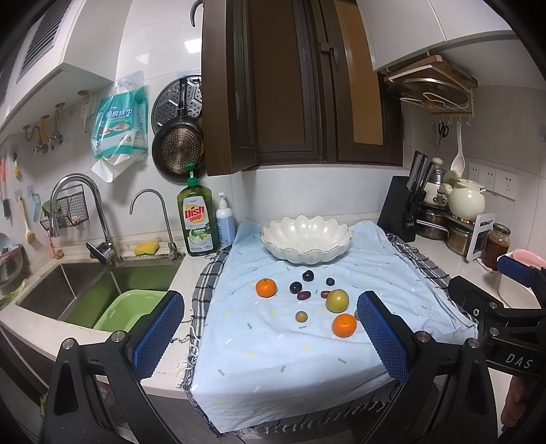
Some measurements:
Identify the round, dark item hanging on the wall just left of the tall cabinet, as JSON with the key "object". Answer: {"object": "frying pan"}
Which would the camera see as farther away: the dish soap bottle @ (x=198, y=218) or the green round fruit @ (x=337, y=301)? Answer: dish soap bottle
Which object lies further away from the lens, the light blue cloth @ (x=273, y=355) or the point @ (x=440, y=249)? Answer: point @ (x=440, y=249)
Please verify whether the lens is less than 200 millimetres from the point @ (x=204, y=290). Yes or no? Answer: No.
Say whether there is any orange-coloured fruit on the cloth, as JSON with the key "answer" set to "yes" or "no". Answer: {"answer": "yes"}
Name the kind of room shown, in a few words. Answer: A kitchen
